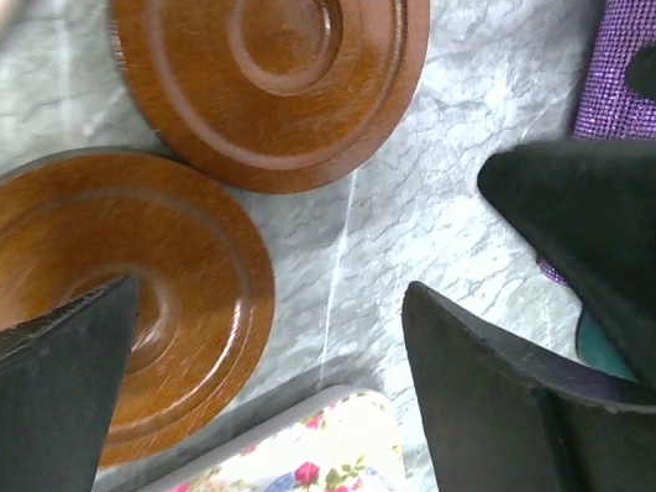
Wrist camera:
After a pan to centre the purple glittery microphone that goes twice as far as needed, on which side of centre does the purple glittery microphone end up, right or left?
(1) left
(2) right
1
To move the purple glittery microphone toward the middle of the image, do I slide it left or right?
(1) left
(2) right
1
